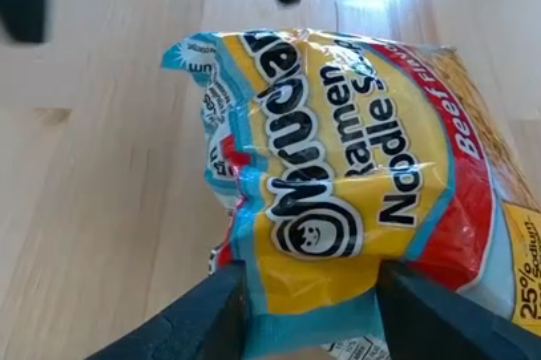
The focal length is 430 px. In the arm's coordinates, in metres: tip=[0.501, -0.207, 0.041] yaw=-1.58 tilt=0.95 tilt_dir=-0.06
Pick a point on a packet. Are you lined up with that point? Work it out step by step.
Packet: pixel (414, 185)
Going straight down, the gripper lands at: (310, 276)
Offset right in the picture: about 0.024 m
Offset up in the picture: about 0.016 m
Picture right, in the arm's axes = (cos(yaw), sin(yaw)) = (cos(-1.58), sin(-1.58)) = (-0.009, -1.000)
Picture up, in the arm's axes = (-sin(yaw), cos(yaw)) = (1.000, -0.009)
Move = offset right * picture right + offset up * picture up = 0.024 * (-0.009, -1.000) + 0.016 * (1.000, -0.009) = (0.016, -0.024) m
Target = tip + move = (0.501, -0.207) + (0.016, -0.024) = (0.517, -0.231) m
Length of the move = sqrt(0.016^2 + (-0.024)^2) = 0.029 m
Lined up (within 0.02 m)? 0.029 >= 0.02, so no
